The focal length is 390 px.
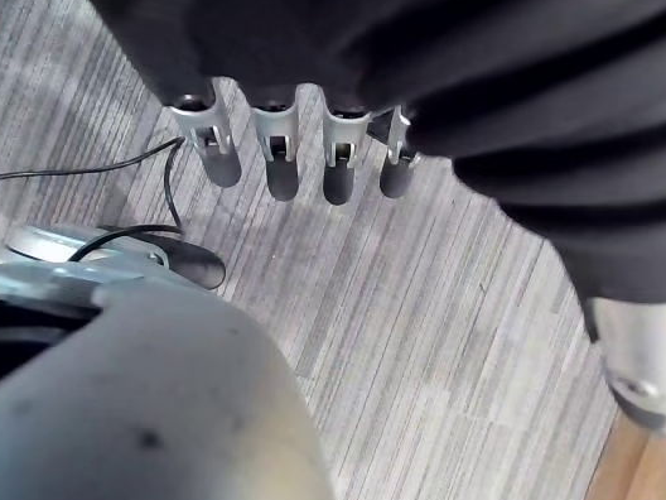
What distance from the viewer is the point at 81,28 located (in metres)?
0.50

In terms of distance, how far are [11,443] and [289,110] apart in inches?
4.62

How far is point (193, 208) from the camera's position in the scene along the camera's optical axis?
1.839 feet

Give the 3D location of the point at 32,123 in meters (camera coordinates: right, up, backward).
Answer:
(-0.366, 0.154, -0.491)

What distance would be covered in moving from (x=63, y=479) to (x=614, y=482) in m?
1.31

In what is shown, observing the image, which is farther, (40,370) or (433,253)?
(433,253)

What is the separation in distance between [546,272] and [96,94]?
90.0 centimetres

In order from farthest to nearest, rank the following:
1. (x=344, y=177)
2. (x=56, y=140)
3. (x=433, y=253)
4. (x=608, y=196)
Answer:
1. (x=433, y=253)
2. (x=56, y=140)
3. (x=344, y=177)
4. (x=608, y=196)

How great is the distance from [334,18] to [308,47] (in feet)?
0.04

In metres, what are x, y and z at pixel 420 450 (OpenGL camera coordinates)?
(0.182, -0.416, -0.803)

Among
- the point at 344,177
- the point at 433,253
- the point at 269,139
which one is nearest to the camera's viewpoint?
the point at 269,139

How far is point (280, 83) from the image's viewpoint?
9.5cm

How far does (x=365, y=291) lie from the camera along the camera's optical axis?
68.9 cm

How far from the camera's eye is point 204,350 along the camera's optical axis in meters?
0.14

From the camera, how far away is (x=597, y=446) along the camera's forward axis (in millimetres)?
1089

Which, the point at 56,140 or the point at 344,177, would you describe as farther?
the point at 56,140

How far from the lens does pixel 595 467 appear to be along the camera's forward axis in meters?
1.04

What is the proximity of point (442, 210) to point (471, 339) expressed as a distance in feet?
0.94

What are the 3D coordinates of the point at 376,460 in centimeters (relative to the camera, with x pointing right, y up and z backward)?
(8.5, -41.2, -75.7)

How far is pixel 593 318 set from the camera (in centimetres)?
10.7

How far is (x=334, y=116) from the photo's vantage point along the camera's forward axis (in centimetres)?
14.3

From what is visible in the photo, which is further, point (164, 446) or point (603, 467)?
point (603, 467)
